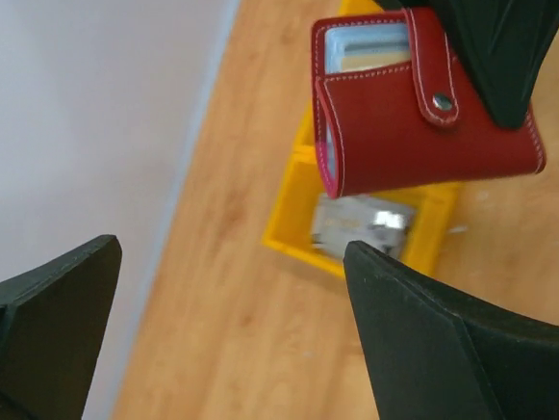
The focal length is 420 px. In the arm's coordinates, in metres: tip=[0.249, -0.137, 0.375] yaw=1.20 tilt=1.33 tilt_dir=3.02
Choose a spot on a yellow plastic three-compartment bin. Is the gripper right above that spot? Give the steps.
Yellow plastic three-compartment bin: pixel (433, 198)
Going straight down, the gripper lands at: (501, 312)
Error right in the picture ~ -0.029 m
Error up in the picture ~ 0.108 m
Picture right, in the arm's axes = (cos(yaw), sin(yaw)) = (cos(1.20), sin(1.20)) = (0.362, 0.932)
Picture up, in the arm's axes = (-sin(yaw), cos(yaw)) = (-0.932, 0.362)
Move = error right * picture right + error up * picture up = -0.029 * (0.362, 0.932) + 0.108 * (-0.932, 0.362) = (-0.111, 0.012) m
Goal = tip + move = (0.249, -0.137) + (-0.111, 0.012) = (0.138, -0.125) m
Length of the move = sqrt((-0.111)**2 + 0.012**2) = 0.112 m
Lined up (within 0.02 m)? 0.112 >= 0.02, so no
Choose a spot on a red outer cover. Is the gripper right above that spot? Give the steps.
Red outer cover: pixel (407, 144)
Going straight down, the gripper lands at: (501, 312)
Error right in the picture ~ 0.045 m (as if seen from straight overhead; perspective puts the point's pixel left of the landing spot)
Error up in the picture ~ 0.047 m
Picture right, in the arm's axes = (cos(yaw), sin(yaw)) = (cos(1.20), sin(1.20)) = (0.362, 0.932)
Picture up, in the arm's axes = (-sin(yaw), cos(yaw)) = (-0.932, 0.362)
Move = error right * picture right + error up * picture up = 0.045 * (0.362, 0.932) + 0.047 * (-0.932, 0.362) = (-0.028, 0.059) m
Goal = tip + move = (0.249, -0.137) + (-0.028, 0.059) = (0.221, -0.078) m
Length of the move = sqrt((-0.028)**2 + 0.059**2) = 0.065 m
Lined up (within 0.02 m)? 0.065 >= 0.02, so no
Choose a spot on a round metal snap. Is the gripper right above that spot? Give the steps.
Round metal snap: pixel (442, 101)
Going straight down, the gripper lands at: (501, 312)
Error right in the picture ~ 0.059 m (as if seen from straight overhead; perspective puts the point's pixel left of the landing spot)
Error up in the picture ~ 0.066 m
Picture right, in the arm's axes = (cos(yaw), sin(yaw)) = (cos(1.20), sin(1.20)) = (0.362, 0.932)
Picture up, in the arm's axes = (-sin(yaw), cos(yaw)) = (-0.932, 0.362)
Move = error right * picture right + error up * picture up = 0.059 * (0.362, 0.932) + 0.066 * (-0.932, 0.362) = (-0.040, 0.079) m
Goal = tip + move = (0.249, -0.137) + (-0.040, 0.079) = (0.209, -0.058) m
Length of the move = sqrt((-0.040)**2 + 0.079**2) = 0.089 m
Lined up (within 0.02 m)? 0.089 >= 0.02, so no
